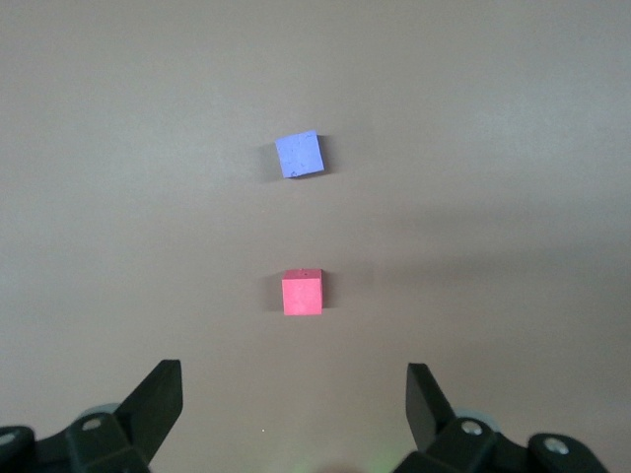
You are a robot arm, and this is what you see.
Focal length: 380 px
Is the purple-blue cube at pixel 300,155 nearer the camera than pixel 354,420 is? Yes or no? Yes.
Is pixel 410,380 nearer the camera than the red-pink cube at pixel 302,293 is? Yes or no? Yes.
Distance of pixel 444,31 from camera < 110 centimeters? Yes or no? Yes.
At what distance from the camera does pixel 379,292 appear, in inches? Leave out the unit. 25.8
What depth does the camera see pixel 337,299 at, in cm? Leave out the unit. 65.8
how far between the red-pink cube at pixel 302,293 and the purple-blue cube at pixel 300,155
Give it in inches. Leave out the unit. 8.3
